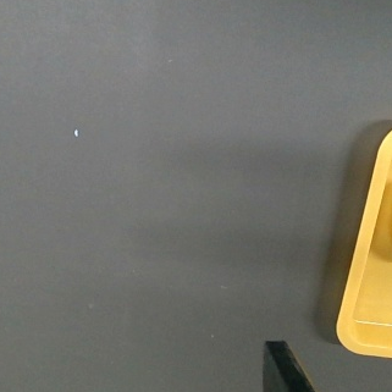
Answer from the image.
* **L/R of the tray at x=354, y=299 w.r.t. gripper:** right
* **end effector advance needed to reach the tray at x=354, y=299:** 337 mm
